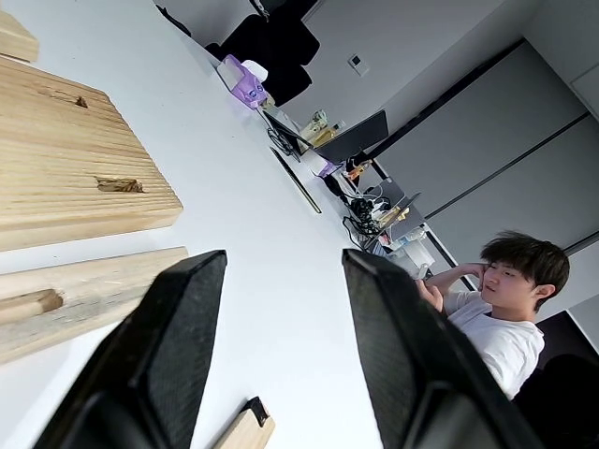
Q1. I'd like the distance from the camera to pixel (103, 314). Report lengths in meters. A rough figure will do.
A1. 0.14 meters

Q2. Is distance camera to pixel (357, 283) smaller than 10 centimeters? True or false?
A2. True

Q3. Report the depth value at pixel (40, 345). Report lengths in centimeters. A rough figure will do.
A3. 12 centimeters

